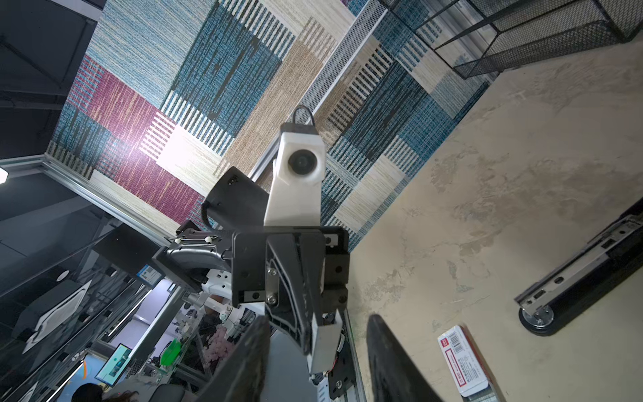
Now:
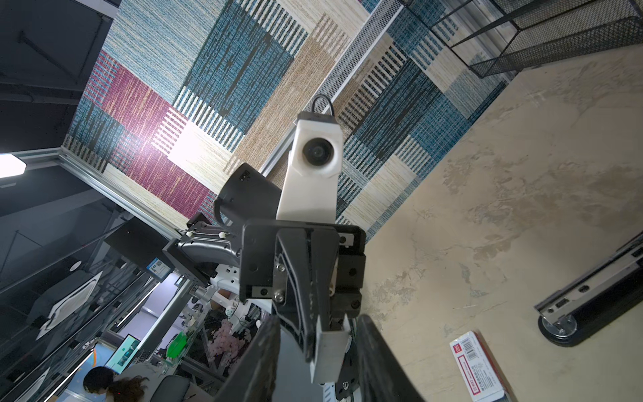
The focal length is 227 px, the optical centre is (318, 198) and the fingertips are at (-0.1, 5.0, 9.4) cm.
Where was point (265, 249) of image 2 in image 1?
[256, 255]
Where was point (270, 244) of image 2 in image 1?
[261, 250]
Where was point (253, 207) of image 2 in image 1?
[241, 211]
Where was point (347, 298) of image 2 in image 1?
[335, 294]
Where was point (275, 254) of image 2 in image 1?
[266, 259]
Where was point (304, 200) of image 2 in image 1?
[290, 207]
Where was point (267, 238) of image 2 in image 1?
[258, 245]
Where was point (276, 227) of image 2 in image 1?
[265, 234]
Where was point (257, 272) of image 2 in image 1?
[249, 277]
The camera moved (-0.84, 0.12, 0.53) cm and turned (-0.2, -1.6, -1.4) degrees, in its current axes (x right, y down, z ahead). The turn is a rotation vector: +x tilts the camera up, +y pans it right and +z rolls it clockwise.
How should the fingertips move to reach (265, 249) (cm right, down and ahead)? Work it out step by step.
Match in image 1: (256, 255)
Lens distortion: small
With the camera's turn undone = (256, 255) rotated by (0.2, 1.6, 1.4) degrees = (261, 252)
Disparity in x = 261 - 265 = -4 px, too small to triangulate
Depth ~ 17.2 cm
Right of the camera ~ -4.0 cm
Down from the camera ~ 3.7 cm
From the fingertips = (right, down, depth) - fingertips = (-4.0, 3.7, 17.2) - (-0.1, 5.0, 9.4) = (-3.9, -1.3, 7.8) cm
Would the fingertips close on that exact spot? no
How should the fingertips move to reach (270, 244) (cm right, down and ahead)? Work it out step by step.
Match in image 1: (261, 250)
Lens distortion: small
With the camera's turn undone = (261, 250) rotated by (0.2, 1.6, 1.4) degrees = (267, 248)
Disparity in y = 248 - 244 = 4 px, too small to triangulate
Depth ~ 17.2 cm
Right of the camera ~ -3.6 cm
Down from the camera ~ 3.2 cm
From the fingertips = (right, down, depth) - fingertips = (-3.6, 3.2, 17.2) - (-0.1, 5.0, 9.4) = (-3.5, -1.8, 7.8) cm
Would the fingertips close on that exact spot? no
